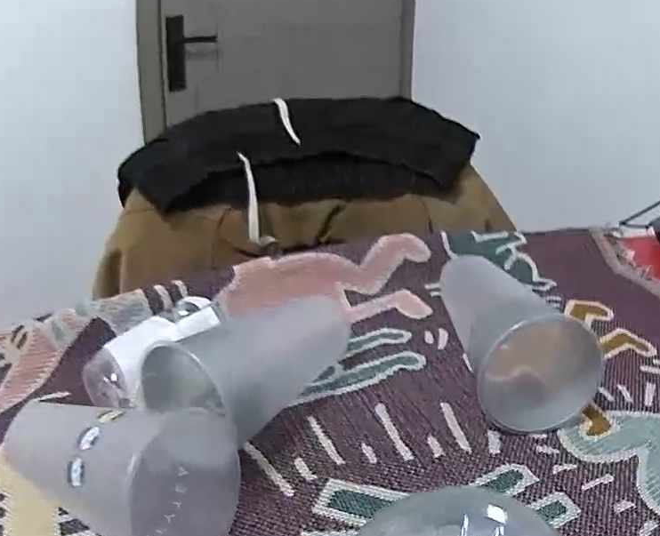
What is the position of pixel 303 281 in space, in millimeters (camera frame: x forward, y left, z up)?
(530, 25, -12)

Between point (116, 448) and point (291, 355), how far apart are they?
151 millimetres

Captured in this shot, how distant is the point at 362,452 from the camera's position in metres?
0.334

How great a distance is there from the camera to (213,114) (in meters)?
0.764

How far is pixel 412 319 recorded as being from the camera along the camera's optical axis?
494mm

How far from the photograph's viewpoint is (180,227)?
693mm

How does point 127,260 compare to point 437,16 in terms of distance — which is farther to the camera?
point 437,16

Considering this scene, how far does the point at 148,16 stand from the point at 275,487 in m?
1.571

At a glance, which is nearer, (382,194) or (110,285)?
(110,285)

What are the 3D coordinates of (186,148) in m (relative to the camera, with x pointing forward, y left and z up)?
(0.710, 0.194, 0.165)

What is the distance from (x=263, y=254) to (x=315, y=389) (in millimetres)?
371

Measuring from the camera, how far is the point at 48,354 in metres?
0.451

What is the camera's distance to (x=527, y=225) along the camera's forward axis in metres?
1.399

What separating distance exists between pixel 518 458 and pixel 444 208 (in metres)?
0.453

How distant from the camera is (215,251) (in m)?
0.716

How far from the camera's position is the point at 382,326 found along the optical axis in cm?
48.5

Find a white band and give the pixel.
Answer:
(134, 356)

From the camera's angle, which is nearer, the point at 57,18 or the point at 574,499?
the point at 574,499
